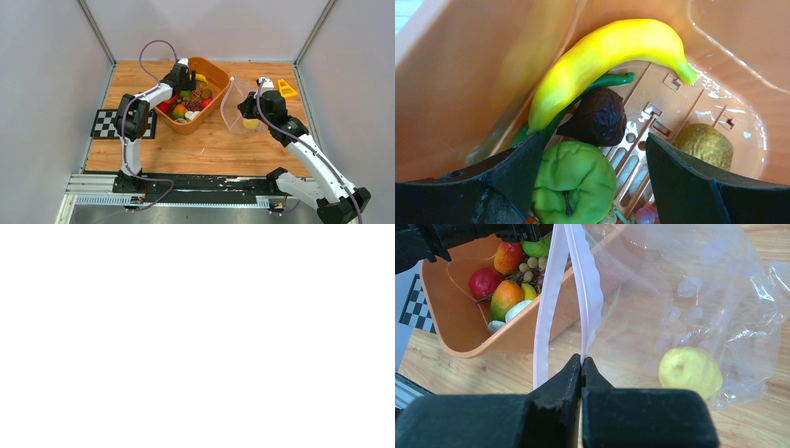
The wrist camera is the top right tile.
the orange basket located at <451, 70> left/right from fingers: Left 8 centimetres
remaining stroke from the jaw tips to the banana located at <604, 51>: 7 centimetres
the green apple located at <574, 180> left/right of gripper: Left
